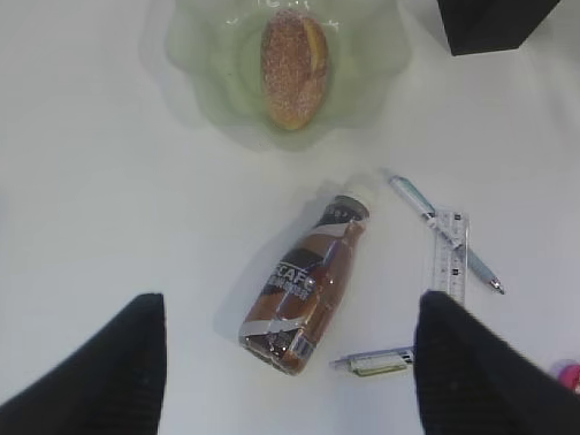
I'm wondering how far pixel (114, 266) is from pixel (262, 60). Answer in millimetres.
~219 millimetres
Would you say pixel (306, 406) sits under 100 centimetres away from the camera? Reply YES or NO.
YES
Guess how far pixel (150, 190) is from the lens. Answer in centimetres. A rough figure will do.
~50 centimetres
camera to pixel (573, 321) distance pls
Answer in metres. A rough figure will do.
~0.51 metres
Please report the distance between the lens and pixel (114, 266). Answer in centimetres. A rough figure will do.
~48 centimetres
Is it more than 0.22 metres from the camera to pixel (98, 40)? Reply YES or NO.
YES
